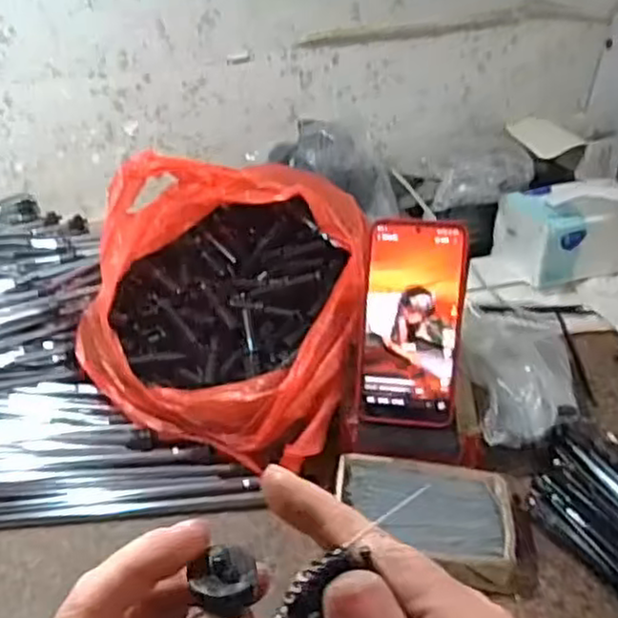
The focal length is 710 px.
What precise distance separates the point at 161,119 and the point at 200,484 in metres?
0.456

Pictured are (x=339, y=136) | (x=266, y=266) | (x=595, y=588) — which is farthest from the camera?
(x=339, y=136)

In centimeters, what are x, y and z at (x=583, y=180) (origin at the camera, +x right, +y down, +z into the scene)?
(32.6, -15.4, 89.7)

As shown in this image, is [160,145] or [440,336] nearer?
[440,336]

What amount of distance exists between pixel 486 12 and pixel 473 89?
3.64 inches

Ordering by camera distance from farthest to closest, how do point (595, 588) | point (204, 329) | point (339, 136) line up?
1. point (339, 136)
2. point (204, 329)
3. point (595, 588)

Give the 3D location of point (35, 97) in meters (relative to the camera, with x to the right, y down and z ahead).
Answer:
(-0.311, -0.241, 0.777)

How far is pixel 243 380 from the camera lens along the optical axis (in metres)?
0.600

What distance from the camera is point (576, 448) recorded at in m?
0.637

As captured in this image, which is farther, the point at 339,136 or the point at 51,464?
the point at 339,136

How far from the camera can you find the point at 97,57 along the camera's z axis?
2.533 ft

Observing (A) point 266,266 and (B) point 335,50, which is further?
(B) point 335,50

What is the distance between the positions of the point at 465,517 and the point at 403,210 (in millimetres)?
421

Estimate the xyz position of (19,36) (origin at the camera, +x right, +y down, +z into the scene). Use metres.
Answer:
(-0.313, -0.295, 0.737)

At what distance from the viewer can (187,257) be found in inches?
27.85

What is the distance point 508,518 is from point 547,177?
19.84 inches

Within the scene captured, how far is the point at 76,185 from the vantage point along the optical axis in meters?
0.845

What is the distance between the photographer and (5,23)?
2.377ft

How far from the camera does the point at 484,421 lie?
616 millimetres

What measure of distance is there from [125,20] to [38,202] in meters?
0.245

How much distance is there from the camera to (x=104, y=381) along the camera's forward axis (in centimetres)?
62.4

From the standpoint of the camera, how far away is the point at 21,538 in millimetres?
556

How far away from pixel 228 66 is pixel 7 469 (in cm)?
50.7
